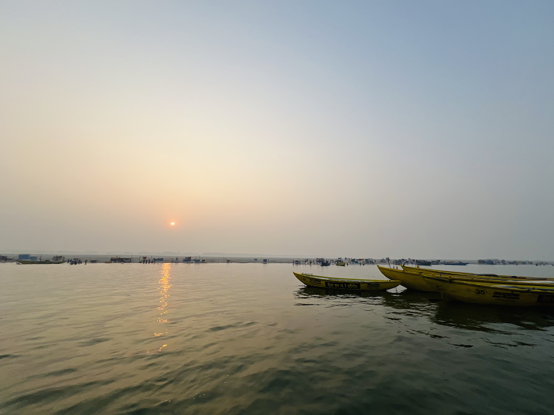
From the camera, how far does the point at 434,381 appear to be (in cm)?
786

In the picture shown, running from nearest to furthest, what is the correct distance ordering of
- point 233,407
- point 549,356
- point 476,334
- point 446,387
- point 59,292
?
point 233,407, point 446,387, point 549,356, point 476,334, point 59,292

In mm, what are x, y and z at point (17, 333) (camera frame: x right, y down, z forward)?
(-13163, 6382, 12117)

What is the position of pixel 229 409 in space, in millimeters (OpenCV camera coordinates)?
(-1229, 5186, 6129)

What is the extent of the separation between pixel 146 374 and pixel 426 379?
30.6 ft

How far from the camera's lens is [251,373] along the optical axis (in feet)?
26.8

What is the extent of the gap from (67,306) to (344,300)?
22961mm

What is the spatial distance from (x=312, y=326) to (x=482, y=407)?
27.8ft

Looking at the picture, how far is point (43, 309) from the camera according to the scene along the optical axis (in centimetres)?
1695

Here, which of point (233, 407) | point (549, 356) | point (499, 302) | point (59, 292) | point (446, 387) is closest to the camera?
point (233, 407)

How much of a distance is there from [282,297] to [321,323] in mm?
9935

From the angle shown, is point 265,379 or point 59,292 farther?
point 59,292

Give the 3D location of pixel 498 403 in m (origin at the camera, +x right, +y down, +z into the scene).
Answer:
(6.24, 5.54, 6.73)

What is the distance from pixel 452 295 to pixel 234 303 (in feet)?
61.7

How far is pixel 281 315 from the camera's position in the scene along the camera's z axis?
1673cm

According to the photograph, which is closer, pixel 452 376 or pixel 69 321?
pixel 452 376

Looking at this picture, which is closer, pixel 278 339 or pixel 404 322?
pixel 278 339

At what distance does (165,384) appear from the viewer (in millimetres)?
7324

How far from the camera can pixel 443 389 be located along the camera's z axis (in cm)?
734

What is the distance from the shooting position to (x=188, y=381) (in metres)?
7.50

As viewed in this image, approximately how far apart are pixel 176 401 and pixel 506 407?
900cm

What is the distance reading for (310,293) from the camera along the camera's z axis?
88.7 feet

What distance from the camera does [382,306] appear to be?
2048 centimetres
